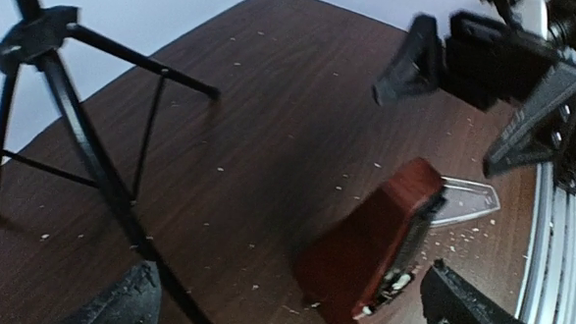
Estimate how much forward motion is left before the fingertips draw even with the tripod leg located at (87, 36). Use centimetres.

16.9

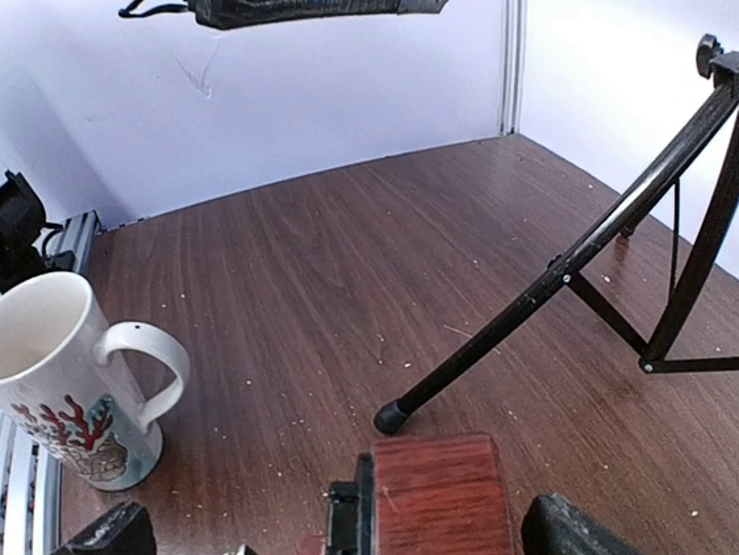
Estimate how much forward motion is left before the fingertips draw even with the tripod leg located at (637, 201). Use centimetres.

12.9

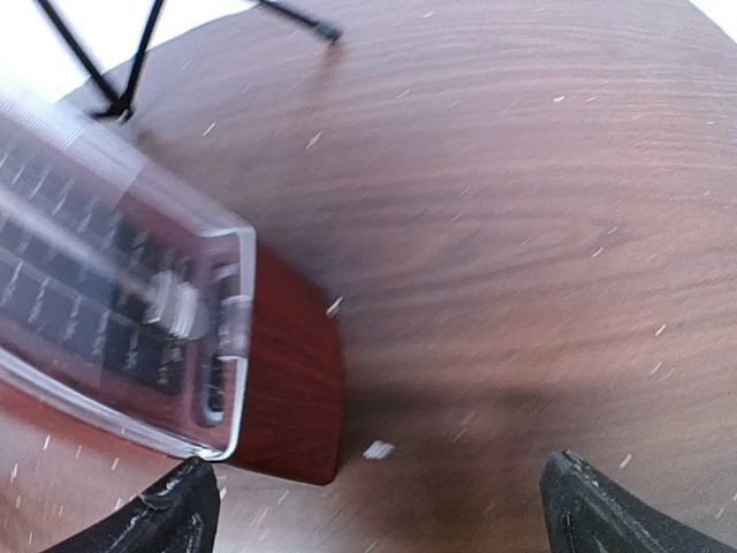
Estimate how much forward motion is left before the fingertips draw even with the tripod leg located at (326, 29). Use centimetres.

29.5

